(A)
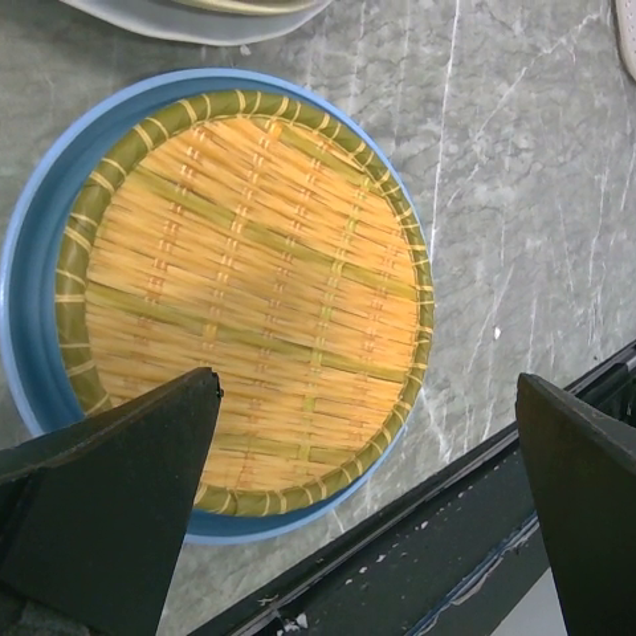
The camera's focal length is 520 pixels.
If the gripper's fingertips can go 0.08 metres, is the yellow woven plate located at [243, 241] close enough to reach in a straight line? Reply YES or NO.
NO
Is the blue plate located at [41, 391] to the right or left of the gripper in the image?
left
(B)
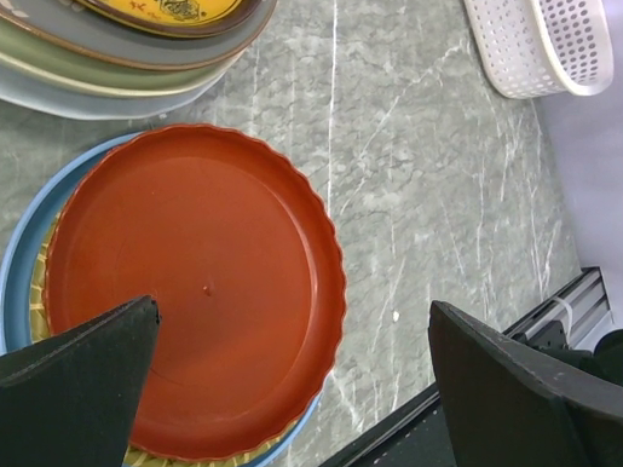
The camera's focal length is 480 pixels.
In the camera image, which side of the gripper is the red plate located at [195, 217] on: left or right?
left
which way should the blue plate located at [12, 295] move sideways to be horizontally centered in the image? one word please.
right
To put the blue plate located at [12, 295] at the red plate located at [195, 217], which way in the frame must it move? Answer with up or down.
up
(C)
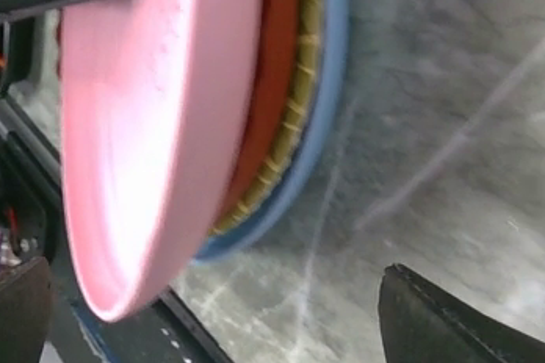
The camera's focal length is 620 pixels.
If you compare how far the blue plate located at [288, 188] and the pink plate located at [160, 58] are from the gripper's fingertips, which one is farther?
the pink plate
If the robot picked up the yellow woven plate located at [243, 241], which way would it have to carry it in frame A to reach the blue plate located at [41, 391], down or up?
down
